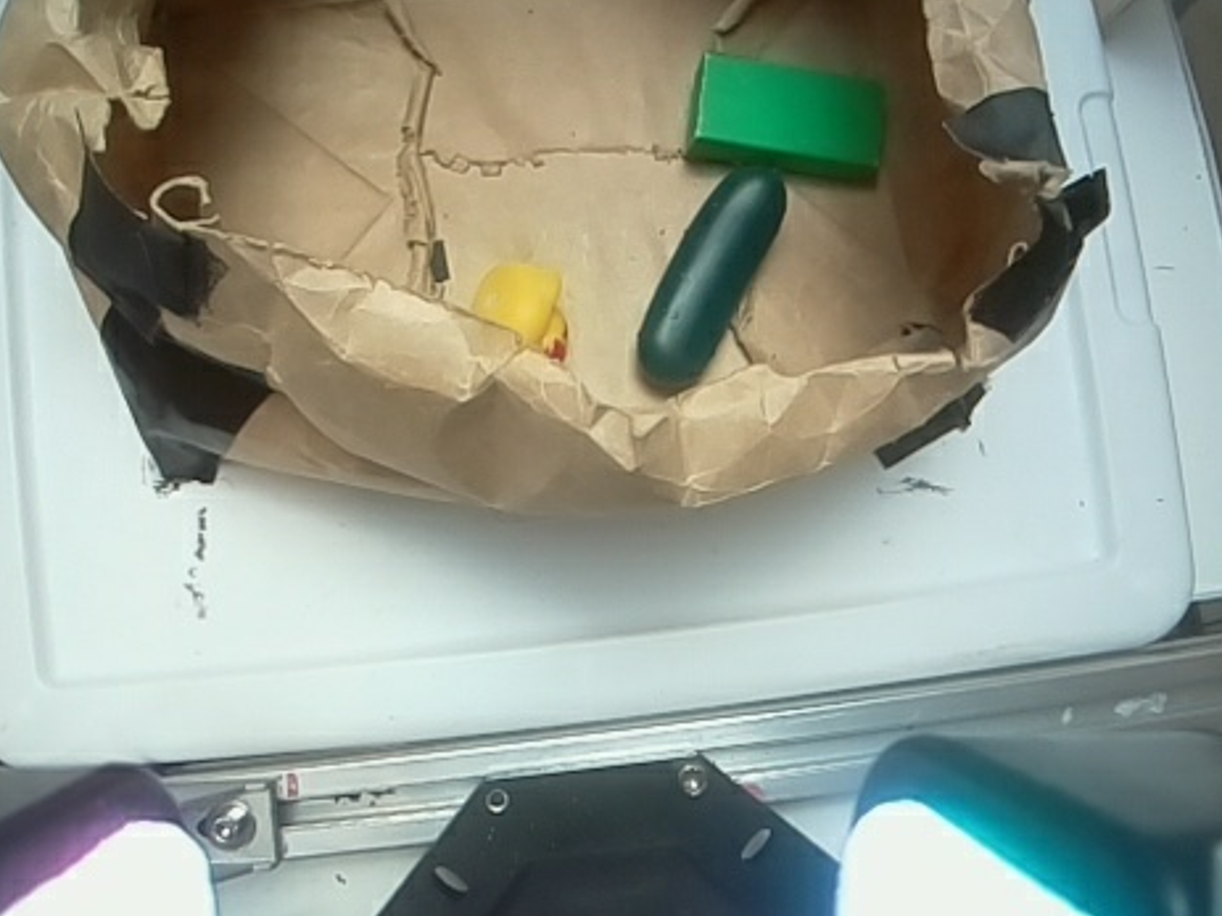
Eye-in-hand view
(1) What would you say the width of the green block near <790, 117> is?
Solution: 3.4 centimetres.
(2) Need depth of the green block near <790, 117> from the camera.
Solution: 28.0 centimetres.
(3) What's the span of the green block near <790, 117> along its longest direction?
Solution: 6.5 centimetres.
